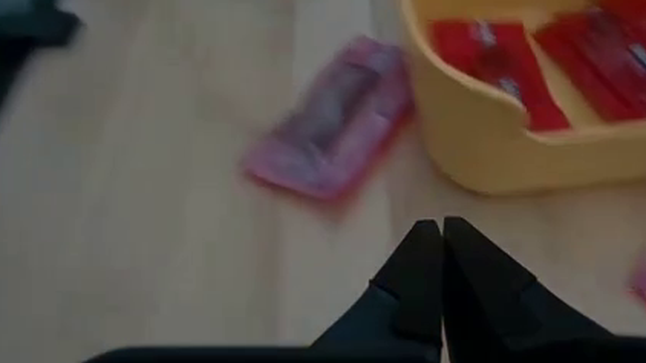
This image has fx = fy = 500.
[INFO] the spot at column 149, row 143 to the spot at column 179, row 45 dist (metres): 0.074
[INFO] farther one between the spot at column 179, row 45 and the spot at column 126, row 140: spot at column 179, row 45
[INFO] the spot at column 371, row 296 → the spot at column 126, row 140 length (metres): 0.217
